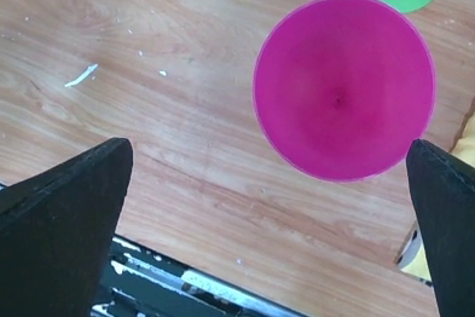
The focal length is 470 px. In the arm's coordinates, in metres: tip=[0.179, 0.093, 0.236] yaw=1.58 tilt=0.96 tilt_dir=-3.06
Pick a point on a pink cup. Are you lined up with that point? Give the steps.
Pink cup: pixel (343, 88)
Going straight down, the gripper lands at: (287, 147)
Gap right in the picture ≈ 0.028 m
Gap up in the picture ≈ 0.036 m
Picture right, in the arm's axes = (cos(yaw), sin(yaw)) = (cos(1.58), sin(1.58)) = (-0.009, 1.000)
Picture up, in the arm's axes = (-sin(yaw), cos(yaw)) = (-1.000, -0.009)
Move = gap right * picture right + gap up * picture up = 0.028 * (-0.009, 1.000) + 0.036 * (-1.000, -0.009) = (-0.036, 0.028) m
Goal = tip + move = (0.179, 0.093) + (-0.036, 0.028) = (0.143, 0.121) m
Distance to move = sqrt((-0.036)^2 + 0.028^2) = 0.046 m
Lined up (within 0.02 m)? 0.046 >= 0.02, so no
